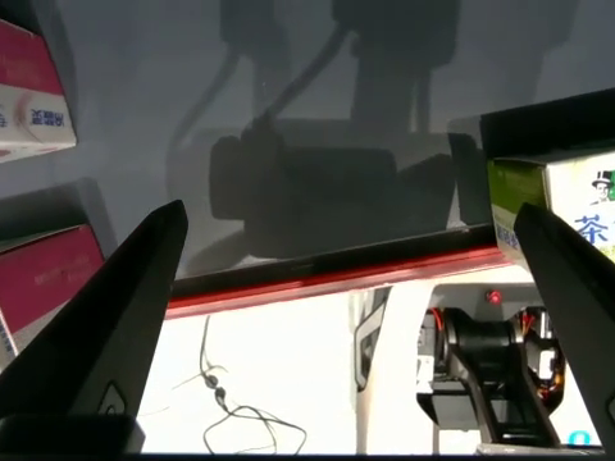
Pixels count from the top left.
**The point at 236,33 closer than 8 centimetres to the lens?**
No

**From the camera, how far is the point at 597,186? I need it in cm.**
11.5 centimetres

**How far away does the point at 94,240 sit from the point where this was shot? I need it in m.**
0.188 metres

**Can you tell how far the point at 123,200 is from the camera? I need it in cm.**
18.3 centimetres

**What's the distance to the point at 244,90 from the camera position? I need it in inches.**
6.6 inches

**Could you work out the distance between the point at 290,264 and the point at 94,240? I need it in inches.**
3.4 inches

